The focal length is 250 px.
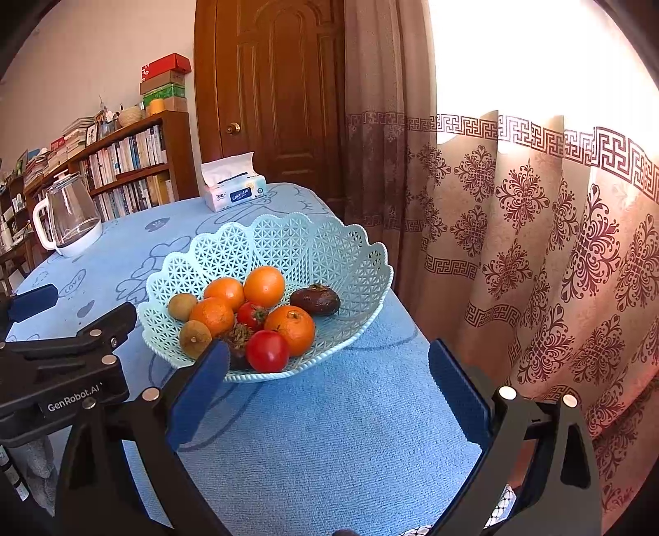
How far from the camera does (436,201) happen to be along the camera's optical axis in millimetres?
616

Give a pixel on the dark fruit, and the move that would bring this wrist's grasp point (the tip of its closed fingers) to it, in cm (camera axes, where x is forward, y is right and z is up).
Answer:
(236, 342), offset (3.4, -6.4, -1.4)

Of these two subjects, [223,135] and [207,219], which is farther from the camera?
[223,135]

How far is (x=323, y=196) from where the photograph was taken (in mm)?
1330

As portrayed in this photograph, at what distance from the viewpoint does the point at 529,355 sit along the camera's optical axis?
0.275 m

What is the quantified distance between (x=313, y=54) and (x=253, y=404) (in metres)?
1.422

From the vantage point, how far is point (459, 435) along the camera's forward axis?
11.7 cm

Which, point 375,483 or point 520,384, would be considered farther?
point 520,384

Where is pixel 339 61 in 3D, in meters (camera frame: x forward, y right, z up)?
(0.968, 0.065, 1.063)

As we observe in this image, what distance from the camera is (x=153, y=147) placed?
0.939 meters

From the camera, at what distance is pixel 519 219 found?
0.374m

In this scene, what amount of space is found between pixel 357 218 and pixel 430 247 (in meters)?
0.450

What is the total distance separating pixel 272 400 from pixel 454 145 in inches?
25.30

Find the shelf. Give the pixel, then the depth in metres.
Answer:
[128, 165], 0.954 metres

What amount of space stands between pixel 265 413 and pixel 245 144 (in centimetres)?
132.2

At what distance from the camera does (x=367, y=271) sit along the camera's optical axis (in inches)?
8.70

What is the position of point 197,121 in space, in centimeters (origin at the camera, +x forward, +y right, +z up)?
(105.4, -69.4, 79.4)

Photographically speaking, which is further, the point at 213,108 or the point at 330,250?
the point at 213,108

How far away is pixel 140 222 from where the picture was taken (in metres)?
0.479
